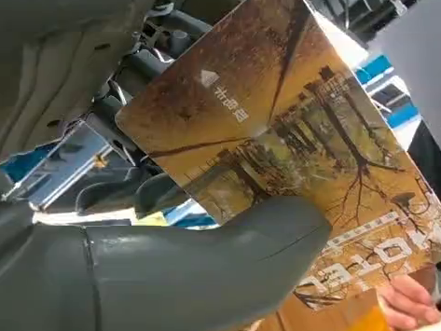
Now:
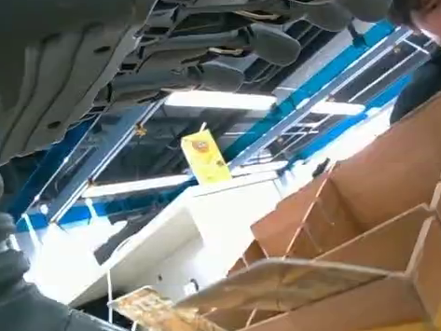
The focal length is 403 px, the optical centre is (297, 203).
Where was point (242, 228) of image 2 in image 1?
hidden
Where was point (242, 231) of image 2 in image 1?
hidden
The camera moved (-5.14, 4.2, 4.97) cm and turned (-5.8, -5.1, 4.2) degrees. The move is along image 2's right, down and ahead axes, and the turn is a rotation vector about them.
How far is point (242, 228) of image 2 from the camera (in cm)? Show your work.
Match in image 1: hidden, so can't triangulate
Depth ≈ 59.0 cm
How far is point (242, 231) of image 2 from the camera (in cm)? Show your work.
Match in image 1: hidden, so can't triangulate
Depth ≈ 58.8 cm
